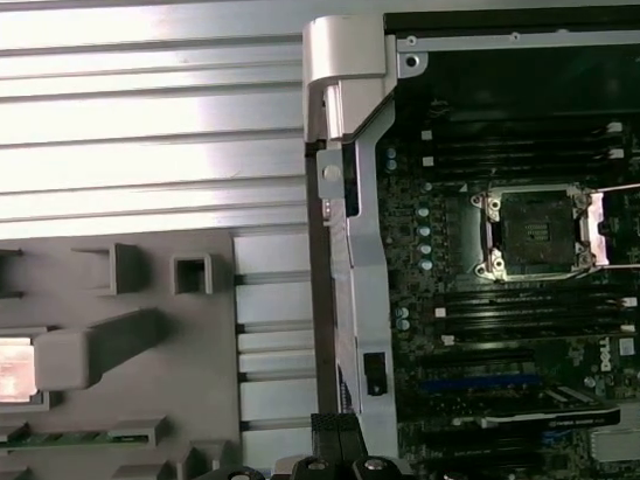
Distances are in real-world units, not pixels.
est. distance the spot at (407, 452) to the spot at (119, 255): 26.7 centimetres
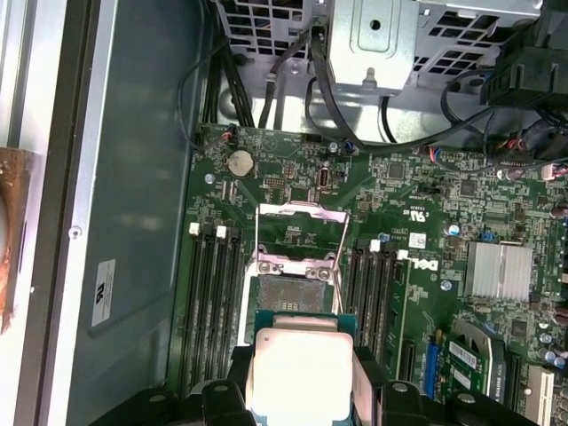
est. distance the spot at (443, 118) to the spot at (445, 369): 19.7 centimetres
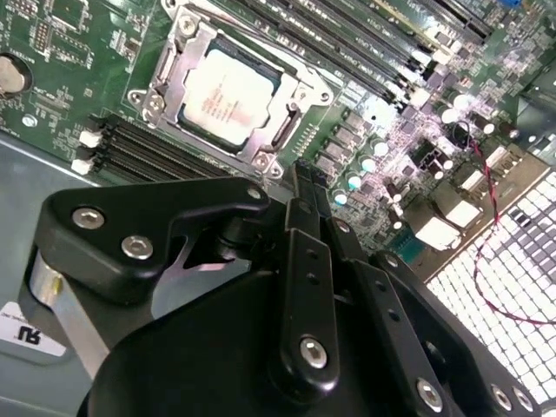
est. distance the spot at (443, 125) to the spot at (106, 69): 19.7 centimetres
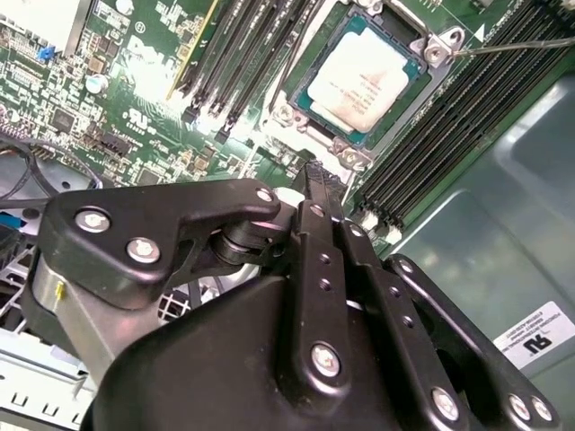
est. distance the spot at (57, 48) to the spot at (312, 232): 17.4 centimetres
